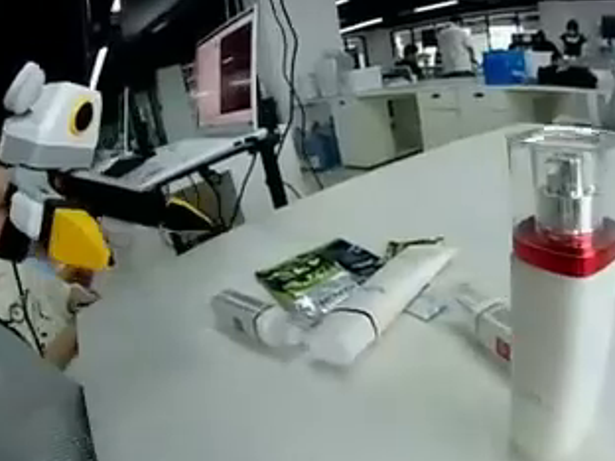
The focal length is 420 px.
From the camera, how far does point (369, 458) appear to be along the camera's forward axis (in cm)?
21.3

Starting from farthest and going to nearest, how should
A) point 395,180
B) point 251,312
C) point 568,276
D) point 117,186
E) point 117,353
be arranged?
point 395,180, point 117,353, point 251,312, point 117,186, point 568,276

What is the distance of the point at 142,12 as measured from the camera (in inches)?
33.67

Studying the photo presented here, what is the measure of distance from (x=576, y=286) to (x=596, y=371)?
5.3 centimetres

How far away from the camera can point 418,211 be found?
1.849ft

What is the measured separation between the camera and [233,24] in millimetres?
773

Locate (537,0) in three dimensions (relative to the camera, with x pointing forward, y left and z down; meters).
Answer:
(4.847, -3.072, -3.611)

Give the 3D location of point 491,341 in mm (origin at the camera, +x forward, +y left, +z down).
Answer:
(254, -123, 74)

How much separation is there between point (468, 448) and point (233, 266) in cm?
40.4

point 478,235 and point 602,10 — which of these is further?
point 602,10

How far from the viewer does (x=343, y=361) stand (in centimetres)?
29.3

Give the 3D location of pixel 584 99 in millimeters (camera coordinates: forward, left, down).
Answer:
(2259, -1771, -972)

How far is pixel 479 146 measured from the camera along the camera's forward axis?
34.51 inches

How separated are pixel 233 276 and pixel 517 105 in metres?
2.556

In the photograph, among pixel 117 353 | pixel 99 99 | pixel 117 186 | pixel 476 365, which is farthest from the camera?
pixel 117 353

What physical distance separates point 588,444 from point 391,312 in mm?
182

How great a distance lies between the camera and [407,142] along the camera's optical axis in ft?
12.889

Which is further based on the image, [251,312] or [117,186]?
[251,312]

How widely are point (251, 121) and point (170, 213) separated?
1.500ft

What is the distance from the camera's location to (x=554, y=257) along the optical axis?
0.422 feet

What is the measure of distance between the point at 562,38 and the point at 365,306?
6.236 m

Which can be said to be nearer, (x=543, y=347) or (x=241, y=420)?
(x=543, y=347)

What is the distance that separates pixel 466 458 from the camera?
19.1 centimetres
